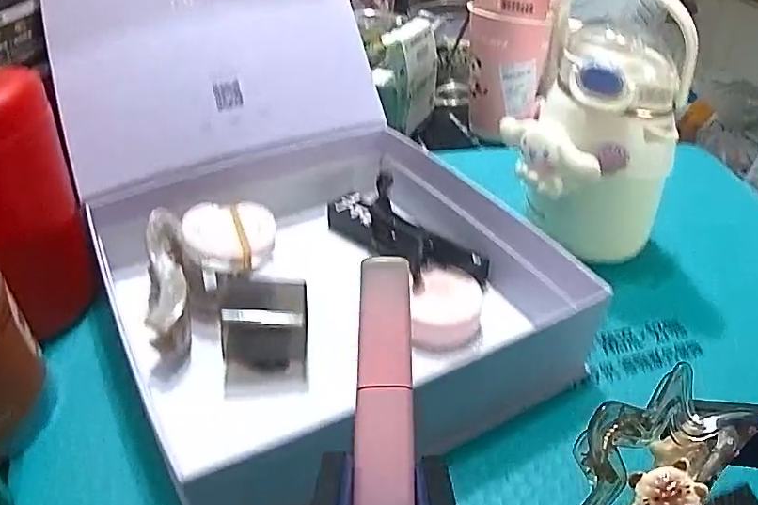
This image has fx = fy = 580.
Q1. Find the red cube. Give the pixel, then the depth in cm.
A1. I can't spot any red cube.

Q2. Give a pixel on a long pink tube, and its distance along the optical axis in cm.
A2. column 383, row 437, 12.0 centimeters

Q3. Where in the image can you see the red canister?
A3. column 5, row 193

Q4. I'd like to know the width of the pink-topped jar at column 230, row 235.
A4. Around 5.3 centimeters, I'd say.

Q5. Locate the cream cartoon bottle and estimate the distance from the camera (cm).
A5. column 607, row 155, 31.7 centimeters

